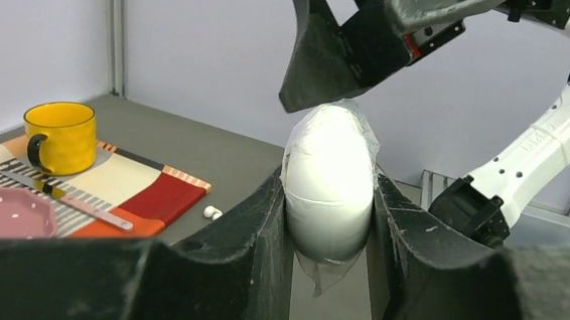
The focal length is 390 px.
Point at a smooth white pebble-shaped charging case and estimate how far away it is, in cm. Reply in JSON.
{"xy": [327, 180], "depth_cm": 9.7}
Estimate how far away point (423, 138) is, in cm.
78.7
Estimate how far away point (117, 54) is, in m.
0.886
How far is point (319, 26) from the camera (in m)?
0.262
